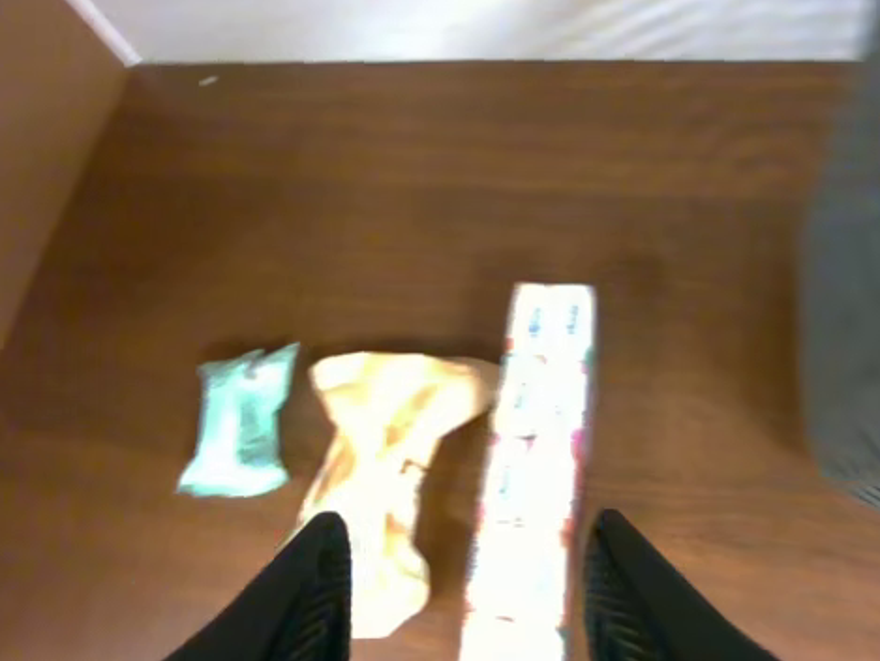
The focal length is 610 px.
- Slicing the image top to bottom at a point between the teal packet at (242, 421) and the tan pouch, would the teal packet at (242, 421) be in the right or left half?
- left
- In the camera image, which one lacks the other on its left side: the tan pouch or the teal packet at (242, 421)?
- the teal packet
